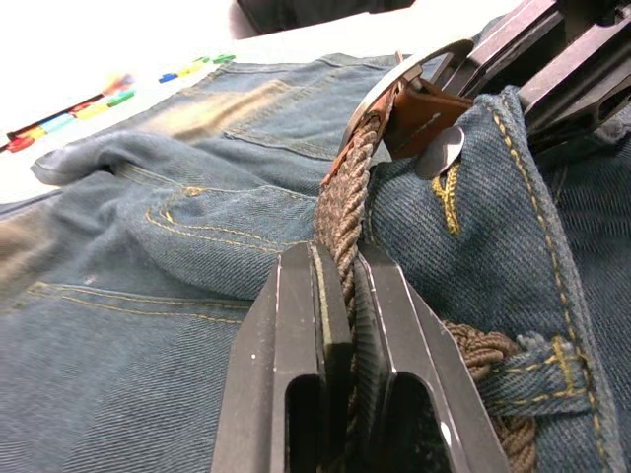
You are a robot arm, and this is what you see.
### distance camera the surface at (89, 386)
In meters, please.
0.146 meters

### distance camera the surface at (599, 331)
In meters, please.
0.101 meters

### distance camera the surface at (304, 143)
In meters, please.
0.262 meters

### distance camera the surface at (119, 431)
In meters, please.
0.126 meters

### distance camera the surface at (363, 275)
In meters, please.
0.075 meters

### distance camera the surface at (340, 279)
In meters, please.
0.075 meters

